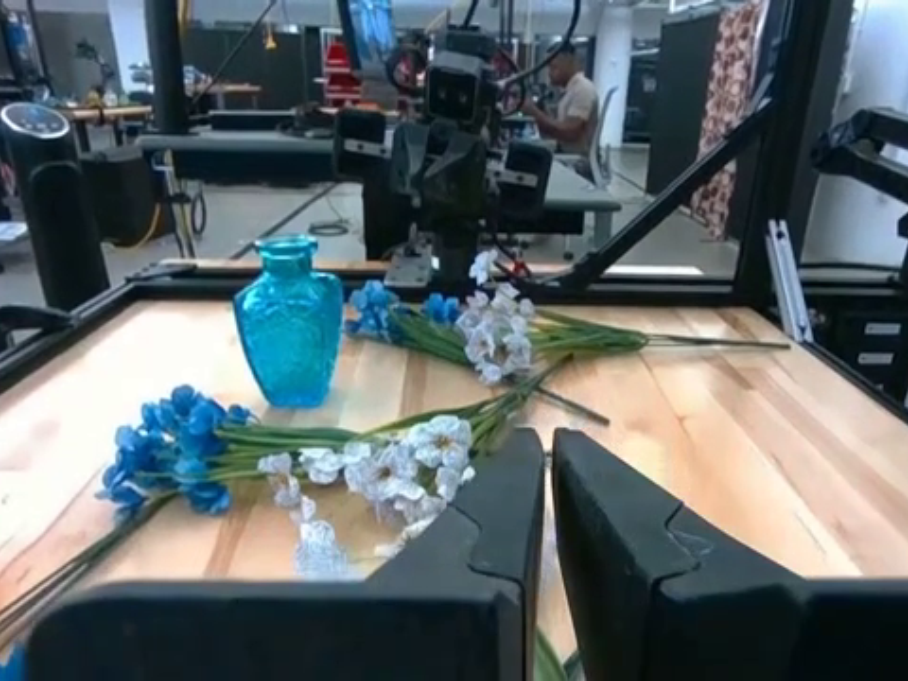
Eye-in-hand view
the teal vase at (290, 349) distance (gripper tips): 38 centimeters
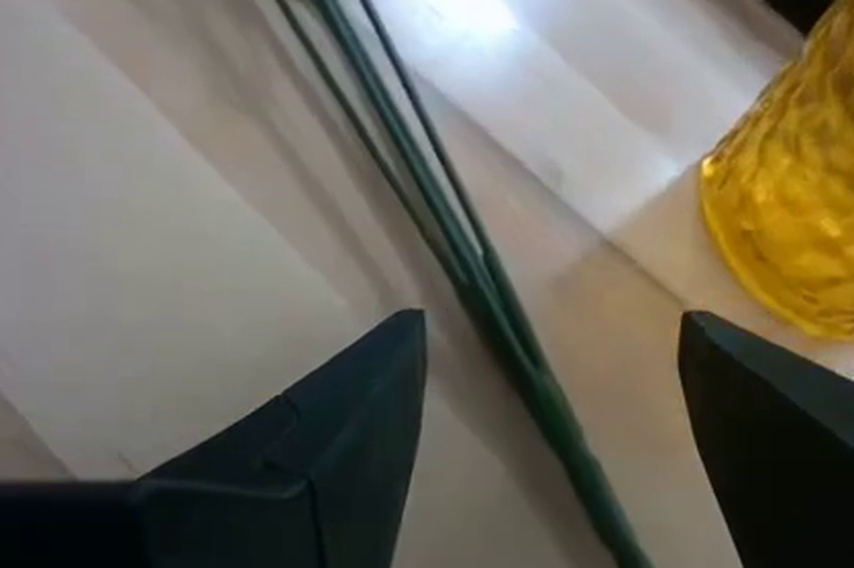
the green stem at (392, 137) distance (gripper tips): 5 centimeters
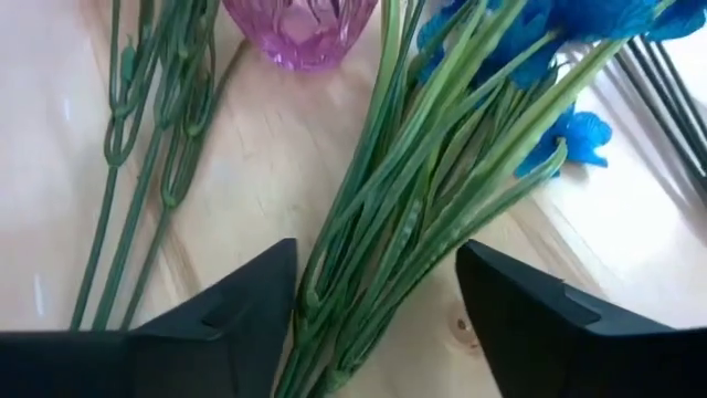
the pink vase at (301, 27) distance (gripper tips): 9 centimeters
